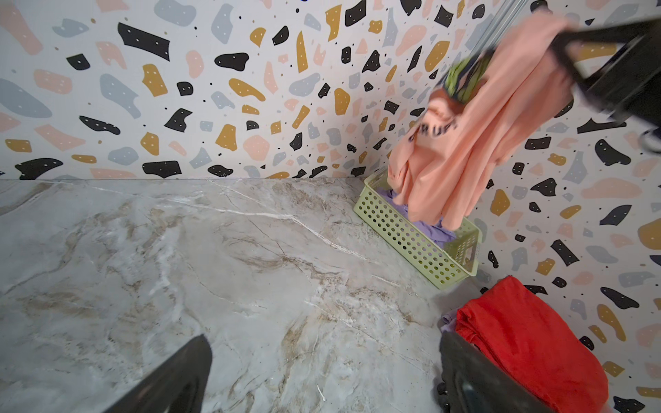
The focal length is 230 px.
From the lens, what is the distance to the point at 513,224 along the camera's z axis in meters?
0.576

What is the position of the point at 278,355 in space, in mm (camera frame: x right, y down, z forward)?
(-63, 174, 310)

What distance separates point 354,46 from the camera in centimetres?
43.7

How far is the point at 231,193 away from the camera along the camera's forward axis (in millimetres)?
456

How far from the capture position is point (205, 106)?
0.389 metres

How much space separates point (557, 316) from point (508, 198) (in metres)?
0.256

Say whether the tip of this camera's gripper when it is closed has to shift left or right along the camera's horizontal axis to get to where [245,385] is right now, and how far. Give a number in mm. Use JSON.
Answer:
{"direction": "left", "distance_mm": 95}

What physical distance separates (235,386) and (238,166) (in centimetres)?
37.7

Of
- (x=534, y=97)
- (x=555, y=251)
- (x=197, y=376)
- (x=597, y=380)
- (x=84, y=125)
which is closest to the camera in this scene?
(x=197, y=376)

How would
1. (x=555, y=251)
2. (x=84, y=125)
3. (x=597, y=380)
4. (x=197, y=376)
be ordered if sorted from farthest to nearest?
(x=555, y=251) > (x=597, y=380) > (x=84, y=125) > (x=197, y=376)

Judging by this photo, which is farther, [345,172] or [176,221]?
[345,172]

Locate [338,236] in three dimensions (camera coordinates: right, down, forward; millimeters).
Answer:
(27, 41, 500)

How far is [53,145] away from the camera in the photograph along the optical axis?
32.8 cm

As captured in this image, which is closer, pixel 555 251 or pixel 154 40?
pixel 154 40

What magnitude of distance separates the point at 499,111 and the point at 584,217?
39.8 centimetres

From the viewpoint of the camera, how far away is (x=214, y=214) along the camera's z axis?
41.1 cm

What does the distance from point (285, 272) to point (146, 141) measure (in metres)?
0.306

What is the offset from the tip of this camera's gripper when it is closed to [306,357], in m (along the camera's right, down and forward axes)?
(-0.026, 0.132, 0.229)

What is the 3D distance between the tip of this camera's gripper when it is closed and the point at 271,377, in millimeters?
250

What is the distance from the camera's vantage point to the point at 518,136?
0.294 m

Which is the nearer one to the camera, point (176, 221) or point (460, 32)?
point (176, 221)

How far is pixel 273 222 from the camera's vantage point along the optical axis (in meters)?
0.452

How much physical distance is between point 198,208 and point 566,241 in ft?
2.490

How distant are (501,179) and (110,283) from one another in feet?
2.598

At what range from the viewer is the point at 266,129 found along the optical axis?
47.3 cm

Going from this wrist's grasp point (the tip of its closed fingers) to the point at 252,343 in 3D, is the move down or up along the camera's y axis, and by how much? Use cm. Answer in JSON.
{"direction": "down", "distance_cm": 10.6}

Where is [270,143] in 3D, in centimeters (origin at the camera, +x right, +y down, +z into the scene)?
(-12.2, -14.7, 50.1)
